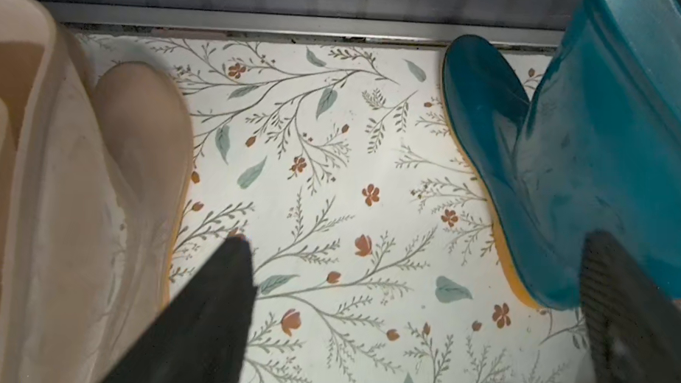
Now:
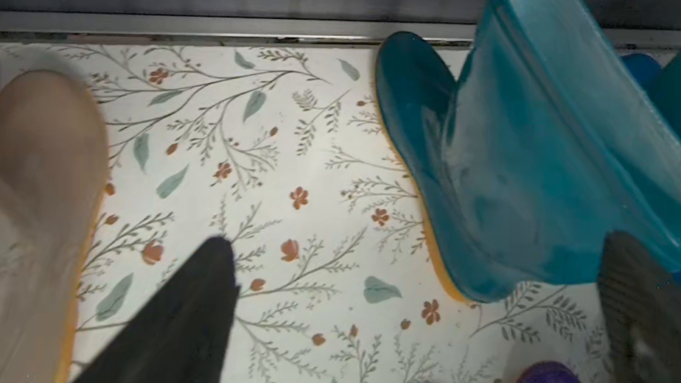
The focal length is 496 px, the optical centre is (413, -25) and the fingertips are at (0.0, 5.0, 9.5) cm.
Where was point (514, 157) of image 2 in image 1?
[601, 165]
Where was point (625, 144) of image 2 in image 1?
out of view
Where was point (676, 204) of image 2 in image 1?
out of view
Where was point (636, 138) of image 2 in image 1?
out of view
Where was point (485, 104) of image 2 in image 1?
[570, 111]
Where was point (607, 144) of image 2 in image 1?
out of view
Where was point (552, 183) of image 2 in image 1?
[647, 193]
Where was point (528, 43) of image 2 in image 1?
[629, 53]
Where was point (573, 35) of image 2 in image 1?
[673, 46]
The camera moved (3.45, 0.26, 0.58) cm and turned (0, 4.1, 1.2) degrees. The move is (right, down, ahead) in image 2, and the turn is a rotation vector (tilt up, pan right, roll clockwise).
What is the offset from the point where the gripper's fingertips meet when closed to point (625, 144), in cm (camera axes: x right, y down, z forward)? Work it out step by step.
In image 1: out of view, so can't triangulate
Depth ≈ 23.3 cm
Right of the camera ≈ 9.9 cm
Down from the camera ≈ 7.5 cm
From the fingertips = (right, down, depth) - fingertips = (9.9, 7.5, 23.3) - (0.0, 5.0, 9.5) = (9.9, 2.5, 13.8) cm
Would the fingertips close on that exact spot? no
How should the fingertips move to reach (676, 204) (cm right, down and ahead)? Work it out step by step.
In image 1: out of view, so can't triangulate
Depth ≈ 22.3 cm
Right of the camera ≈ 11.8 cm
Down from the camera ≈ 9.7 cm
From the fingertips = (right, down, depth) - fingertips = (11.8, 9.7, 22.3) - (0.0, 5.0, 9.5) = (11.8, 4.7, 12.8) cm
Would the fingertips close on that exact spot? no
